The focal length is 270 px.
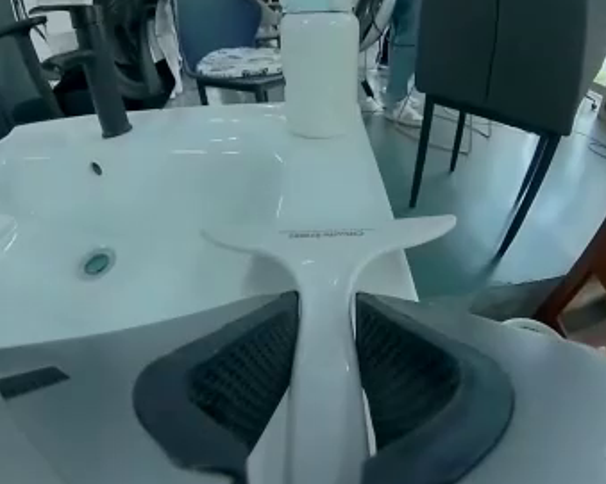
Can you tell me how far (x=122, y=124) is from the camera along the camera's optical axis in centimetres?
32.2

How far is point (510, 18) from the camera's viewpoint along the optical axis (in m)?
0.29

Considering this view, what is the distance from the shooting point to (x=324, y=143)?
27.0 cm

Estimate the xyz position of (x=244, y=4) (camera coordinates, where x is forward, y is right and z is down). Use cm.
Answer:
(84.5, -28.2, -97.6)

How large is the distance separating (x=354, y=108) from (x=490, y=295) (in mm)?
692

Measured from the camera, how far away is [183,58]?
0.78 meters

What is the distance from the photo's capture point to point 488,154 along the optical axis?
3.504 ft

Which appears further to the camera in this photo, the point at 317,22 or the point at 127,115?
the point at 127,115

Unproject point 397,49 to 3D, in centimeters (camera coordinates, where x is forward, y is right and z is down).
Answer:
(108.0, 48.1, -96.5)

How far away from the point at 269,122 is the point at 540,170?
2.111 feet

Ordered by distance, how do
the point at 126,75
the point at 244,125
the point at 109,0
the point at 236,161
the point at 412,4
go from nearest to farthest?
the point at 236,161 → the point at 244,125 → the point at 109,0 → the point at 126,75 → the point at 412,4

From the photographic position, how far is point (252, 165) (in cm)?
26.6

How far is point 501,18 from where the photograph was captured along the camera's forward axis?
11.76 inches

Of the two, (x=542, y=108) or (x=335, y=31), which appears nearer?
(x=335, y=31)

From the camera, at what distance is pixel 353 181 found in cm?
22.4

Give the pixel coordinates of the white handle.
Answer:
(326, 340)

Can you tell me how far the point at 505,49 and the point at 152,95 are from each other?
1.05 meters

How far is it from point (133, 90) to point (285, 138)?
782 mm
